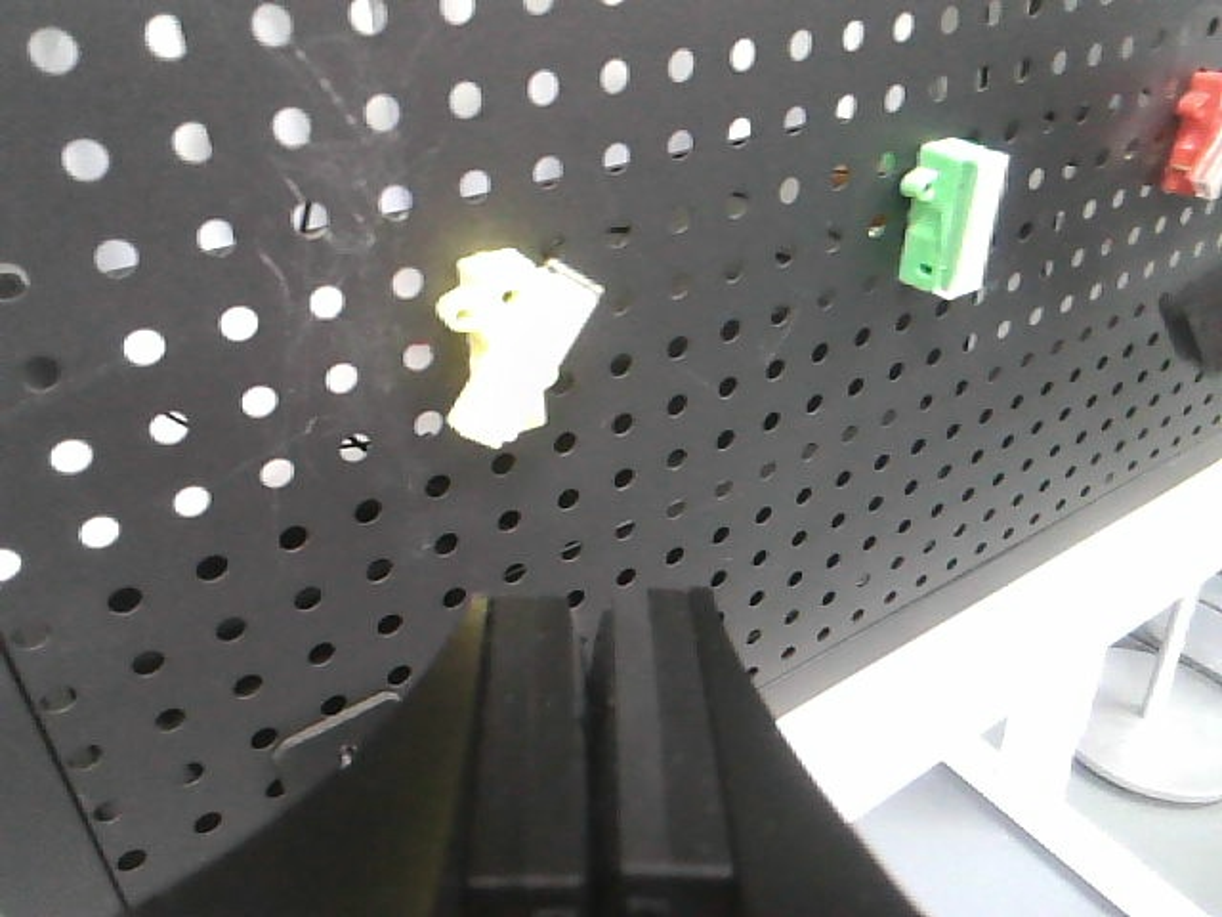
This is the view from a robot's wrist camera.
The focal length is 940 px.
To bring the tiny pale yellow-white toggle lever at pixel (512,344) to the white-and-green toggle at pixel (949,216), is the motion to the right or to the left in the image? right
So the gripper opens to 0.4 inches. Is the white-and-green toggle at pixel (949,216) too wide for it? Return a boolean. true
